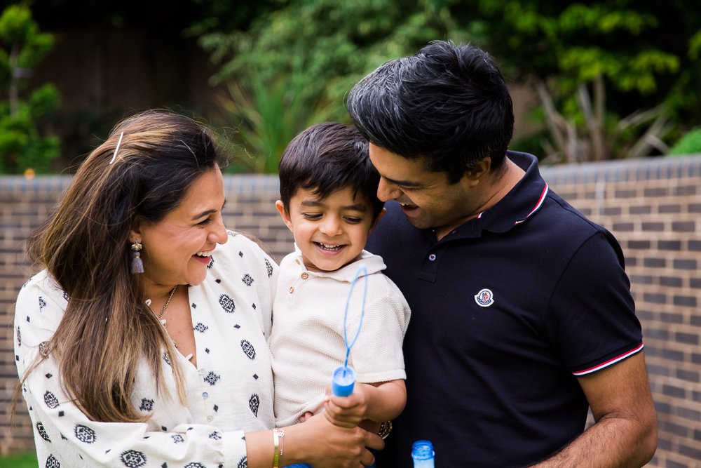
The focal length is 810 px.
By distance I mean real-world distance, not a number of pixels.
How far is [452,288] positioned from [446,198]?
286mm

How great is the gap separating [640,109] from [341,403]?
7.25 metres

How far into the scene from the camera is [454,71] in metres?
2.48

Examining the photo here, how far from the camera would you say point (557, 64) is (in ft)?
28.9

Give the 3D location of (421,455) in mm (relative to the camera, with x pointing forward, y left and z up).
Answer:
(2322, -204, -633)

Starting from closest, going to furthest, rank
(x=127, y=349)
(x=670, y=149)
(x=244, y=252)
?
(x=127, y=349) < (x=244, y=252) < (x=670, y=149)

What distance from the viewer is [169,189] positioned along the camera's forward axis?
2467mm

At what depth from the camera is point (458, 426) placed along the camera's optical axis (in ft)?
8.31

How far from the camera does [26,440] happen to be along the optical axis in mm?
6277

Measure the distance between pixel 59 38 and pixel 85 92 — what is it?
0.91 m

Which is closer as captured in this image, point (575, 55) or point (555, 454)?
point (555, 454)

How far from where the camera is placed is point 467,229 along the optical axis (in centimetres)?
258

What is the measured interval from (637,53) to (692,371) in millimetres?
4296

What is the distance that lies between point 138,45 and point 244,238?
1065 centimetres

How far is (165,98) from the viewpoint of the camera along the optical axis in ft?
40.3

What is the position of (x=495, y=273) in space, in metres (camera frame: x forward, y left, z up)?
(2.51, -0.45, -0.12)

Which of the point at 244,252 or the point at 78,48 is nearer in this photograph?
the point at 244,252

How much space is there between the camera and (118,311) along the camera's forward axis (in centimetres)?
241

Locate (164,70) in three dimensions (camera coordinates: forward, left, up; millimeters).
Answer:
(12266, 2819, 2474)

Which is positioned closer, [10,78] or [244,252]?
[244,252]

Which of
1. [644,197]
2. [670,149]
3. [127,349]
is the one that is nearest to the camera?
[127,349]

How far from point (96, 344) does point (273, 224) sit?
3913 mm

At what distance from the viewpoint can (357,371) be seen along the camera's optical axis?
251cm
